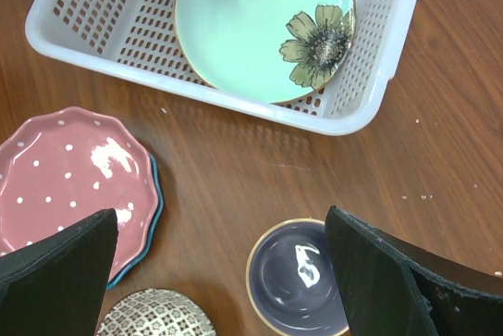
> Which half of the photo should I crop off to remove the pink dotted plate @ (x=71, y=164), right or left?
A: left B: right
A
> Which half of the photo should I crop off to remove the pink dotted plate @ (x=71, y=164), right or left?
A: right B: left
B
